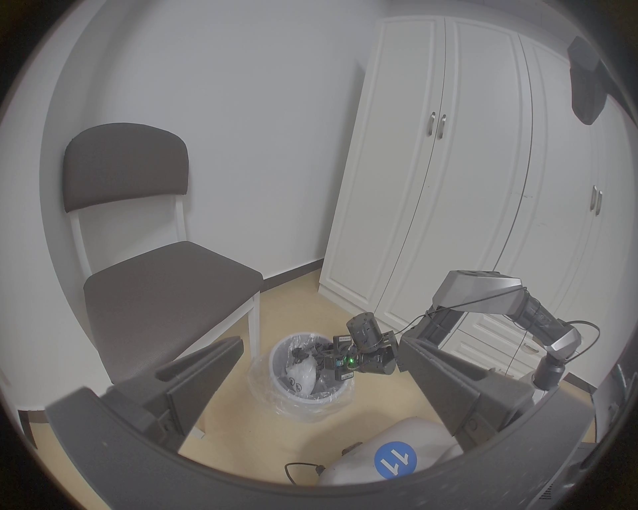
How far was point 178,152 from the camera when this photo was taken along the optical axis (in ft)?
1.268

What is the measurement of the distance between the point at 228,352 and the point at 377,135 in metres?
0.922

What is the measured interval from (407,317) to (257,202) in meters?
0.928

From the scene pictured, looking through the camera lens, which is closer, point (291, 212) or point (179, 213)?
point (179, 213)

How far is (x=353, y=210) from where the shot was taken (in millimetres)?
856

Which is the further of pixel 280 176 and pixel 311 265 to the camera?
pixel 311 265

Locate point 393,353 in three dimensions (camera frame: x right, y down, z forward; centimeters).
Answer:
(13.7, 18.3, 27.7)

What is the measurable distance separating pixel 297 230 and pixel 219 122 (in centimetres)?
72.1

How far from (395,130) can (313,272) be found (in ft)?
3.661

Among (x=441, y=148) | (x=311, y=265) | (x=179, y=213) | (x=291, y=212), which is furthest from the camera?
(x=311, y=265)

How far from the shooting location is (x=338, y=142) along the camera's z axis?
1010 mm

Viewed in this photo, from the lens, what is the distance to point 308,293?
3.705 ft

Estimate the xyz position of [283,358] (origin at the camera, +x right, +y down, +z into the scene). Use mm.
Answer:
(-109, 311, 466)

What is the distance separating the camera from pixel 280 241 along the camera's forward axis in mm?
1002

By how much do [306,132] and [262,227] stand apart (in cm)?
56.4

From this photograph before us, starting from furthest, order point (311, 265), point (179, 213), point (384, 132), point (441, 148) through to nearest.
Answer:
point (311, 265) → point (384, 132) → point (441, 148) → point (179, 213)

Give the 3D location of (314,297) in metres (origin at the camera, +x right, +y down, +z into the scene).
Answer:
(-0.033, 0.273, 1.105)

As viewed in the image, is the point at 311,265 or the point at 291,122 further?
the point at 311,265

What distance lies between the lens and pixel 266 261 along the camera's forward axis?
3.186 ft

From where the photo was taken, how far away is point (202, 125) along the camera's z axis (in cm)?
43.4

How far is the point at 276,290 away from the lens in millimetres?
1089

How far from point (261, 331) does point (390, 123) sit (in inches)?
45.29

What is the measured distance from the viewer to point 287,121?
68.1 cm
